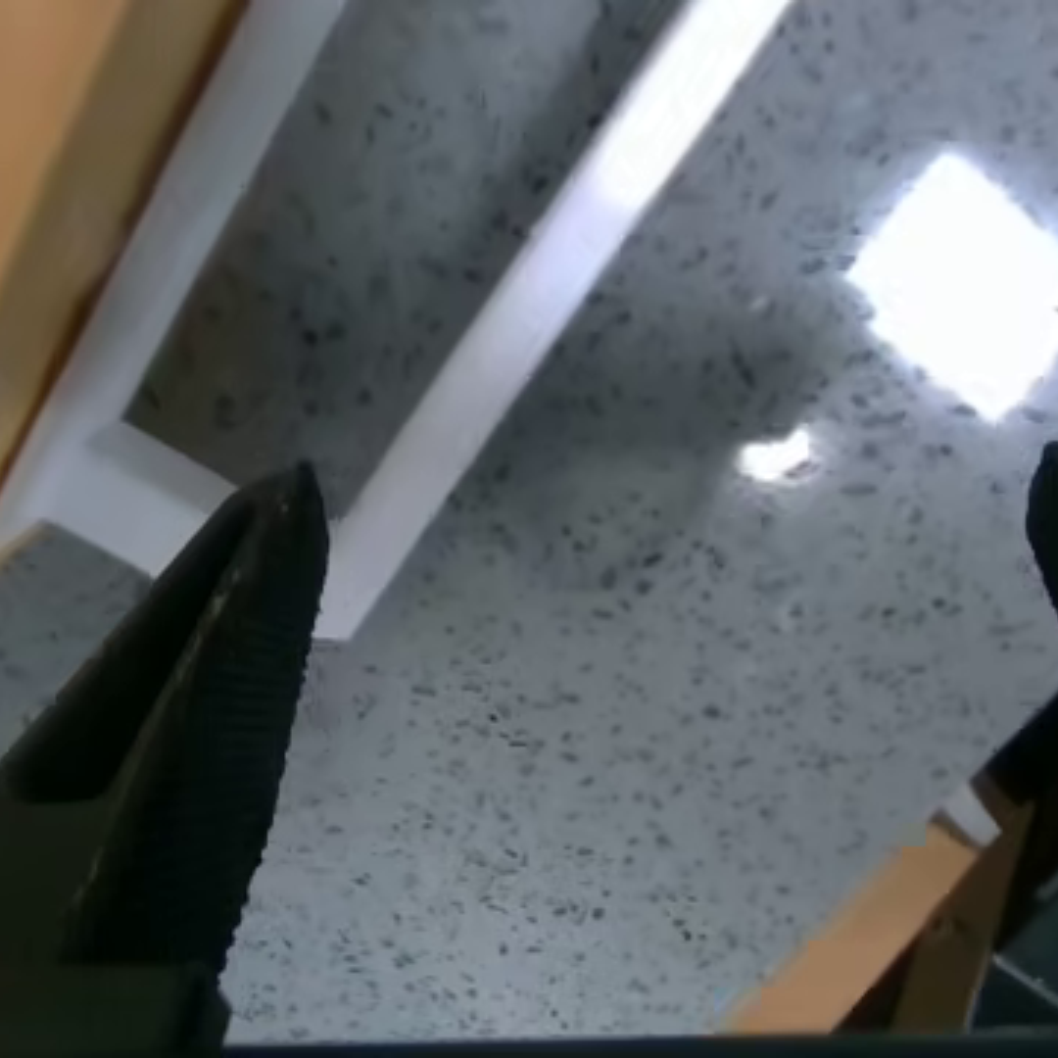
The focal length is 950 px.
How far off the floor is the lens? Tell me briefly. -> The camera is at 17.7 centimetres.
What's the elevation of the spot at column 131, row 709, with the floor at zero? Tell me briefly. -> It's 10.6 centimetres up.
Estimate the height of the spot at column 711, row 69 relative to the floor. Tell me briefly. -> Its height is 2.9 centimetres.
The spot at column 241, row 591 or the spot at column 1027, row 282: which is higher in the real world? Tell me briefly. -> It's the spot at column 241, row 591.
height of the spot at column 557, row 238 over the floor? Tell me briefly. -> It's 3.0 centimetres up.
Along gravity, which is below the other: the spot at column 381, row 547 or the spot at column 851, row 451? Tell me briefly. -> It's the spot at column 851, row 451.
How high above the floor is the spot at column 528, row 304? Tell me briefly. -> Its height is 3.1 centimetres.
